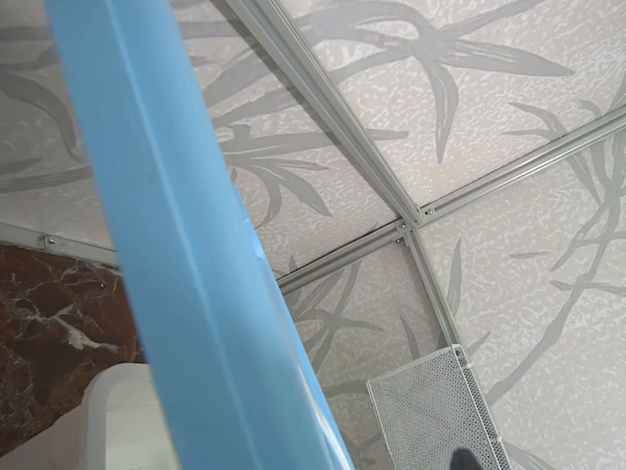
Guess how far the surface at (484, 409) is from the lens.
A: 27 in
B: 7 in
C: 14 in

A

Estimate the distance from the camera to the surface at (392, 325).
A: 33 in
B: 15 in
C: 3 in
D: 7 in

A

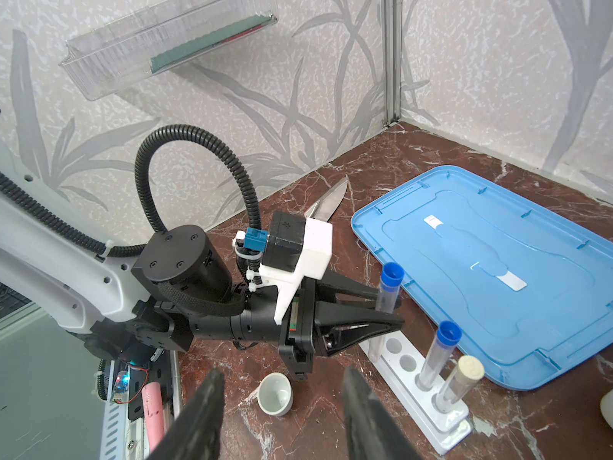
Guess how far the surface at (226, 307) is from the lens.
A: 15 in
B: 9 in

B

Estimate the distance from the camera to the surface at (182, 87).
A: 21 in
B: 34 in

A

